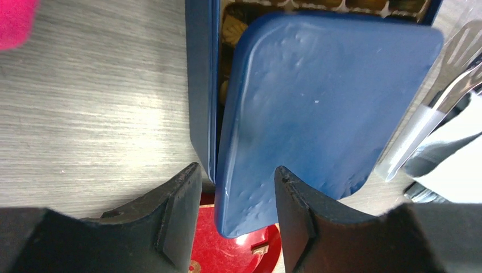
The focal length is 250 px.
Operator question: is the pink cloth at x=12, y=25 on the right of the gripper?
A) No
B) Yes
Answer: A
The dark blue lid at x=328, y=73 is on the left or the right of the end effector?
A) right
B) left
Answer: A
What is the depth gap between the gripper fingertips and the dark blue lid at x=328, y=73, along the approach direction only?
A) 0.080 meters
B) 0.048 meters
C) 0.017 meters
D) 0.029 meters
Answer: B
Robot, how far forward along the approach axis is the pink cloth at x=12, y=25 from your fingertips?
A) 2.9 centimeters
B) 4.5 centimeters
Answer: B
